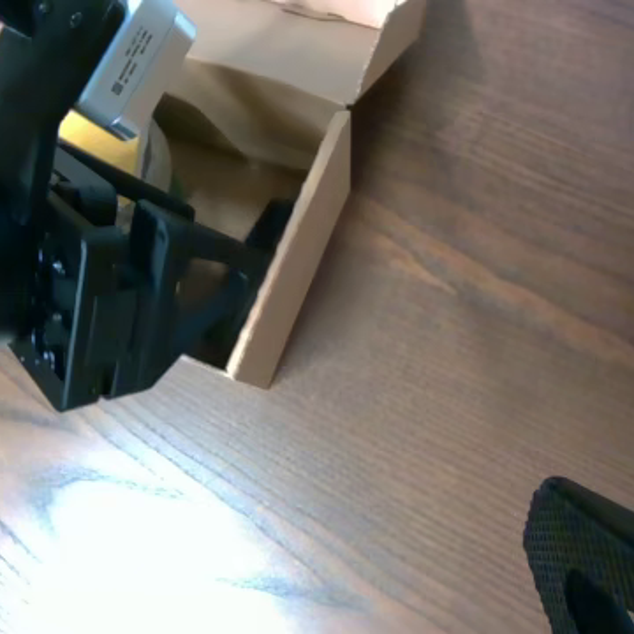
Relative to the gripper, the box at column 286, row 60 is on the right.
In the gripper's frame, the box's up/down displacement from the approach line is 6.8 cm up.
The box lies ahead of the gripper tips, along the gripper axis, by 23.5 cm.
